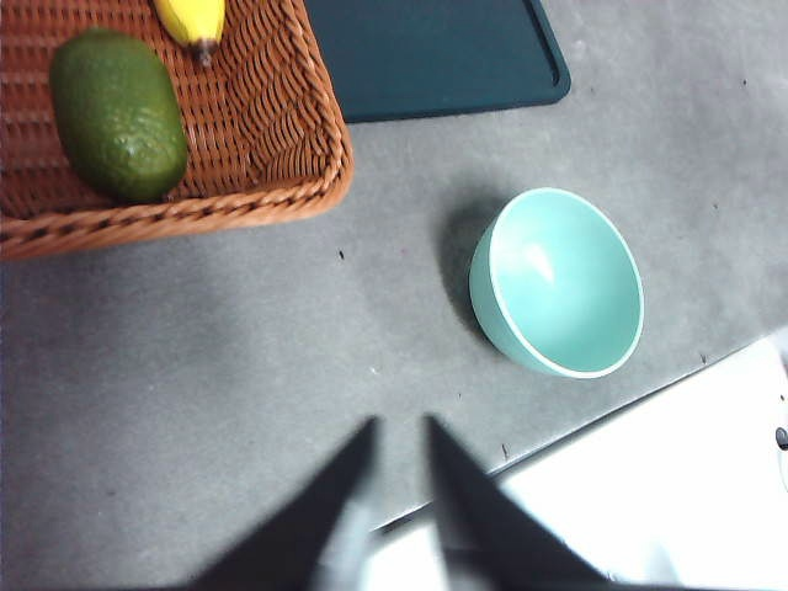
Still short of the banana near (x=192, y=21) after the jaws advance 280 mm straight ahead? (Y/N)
N.
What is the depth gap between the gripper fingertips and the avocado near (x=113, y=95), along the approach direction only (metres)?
I'd say 0.151 m.
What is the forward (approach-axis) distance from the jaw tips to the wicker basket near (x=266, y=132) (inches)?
8.5 in ahead.
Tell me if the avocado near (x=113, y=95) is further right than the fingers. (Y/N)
N.
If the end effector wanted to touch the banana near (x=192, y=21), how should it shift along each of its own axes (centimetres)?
Using the gripper's own axes, the move from the fingertips to the banana near (x=192, y=21) is 10.9 cm to the left, 10.2 cm up and 21.3 cm forward.
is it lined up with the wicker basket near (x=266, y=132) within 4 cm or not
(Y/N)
N.
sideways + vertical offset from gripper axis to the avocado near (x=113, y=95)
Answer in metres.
It's 0.125 m to the left and 0.067 m up.
